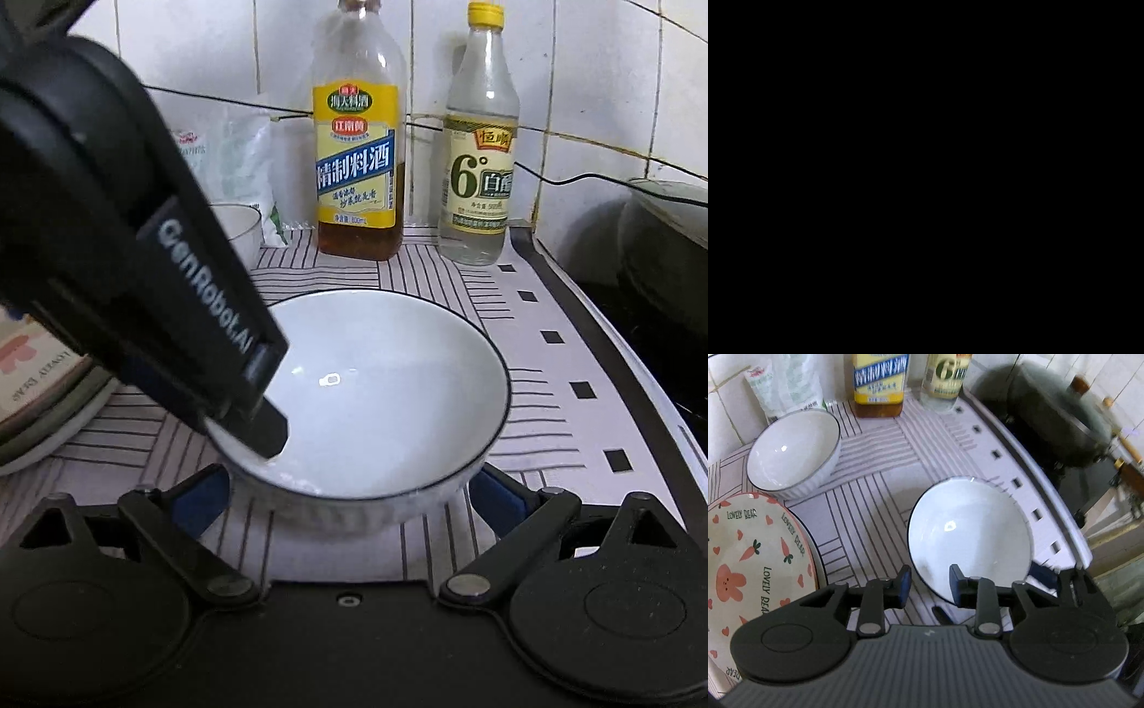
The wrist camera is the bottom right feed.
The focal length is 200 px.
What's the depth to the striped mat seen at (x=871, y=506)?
8.7 inches

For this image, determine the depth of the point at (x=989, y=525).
6.9 inches

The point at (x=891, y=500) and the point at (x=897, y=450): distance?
3.0 inches

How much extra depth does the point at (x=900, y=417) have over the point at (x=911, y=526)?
5.1 inches

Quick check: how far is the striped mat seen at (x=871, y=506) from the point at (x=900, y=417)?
6.4 inches

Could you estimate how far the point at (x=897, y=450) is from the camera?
10.1 inches

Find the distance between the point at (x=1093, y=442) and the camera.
9.5 inches

